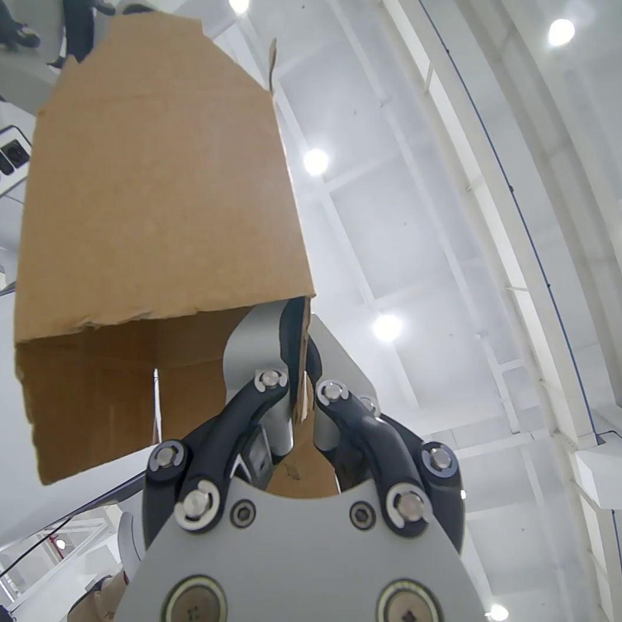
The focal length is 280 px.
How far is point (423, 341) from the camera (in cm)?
478.7
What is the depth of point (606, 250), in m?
3.358
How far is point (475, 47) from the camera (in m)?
3.727
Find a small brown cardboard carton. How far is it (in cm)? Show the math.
Position in the image: (160, 217)
Edges: (19, 264), (295, 204)
Span in pixels = sqrt((295 - 19)**2 + (264 - 204)**2) = 282 px
Real span ~ 9.7 cm
Distance from the camera = focal length * real span / span in pixels = 280 * 9.7 / 282 = 9.6 cm
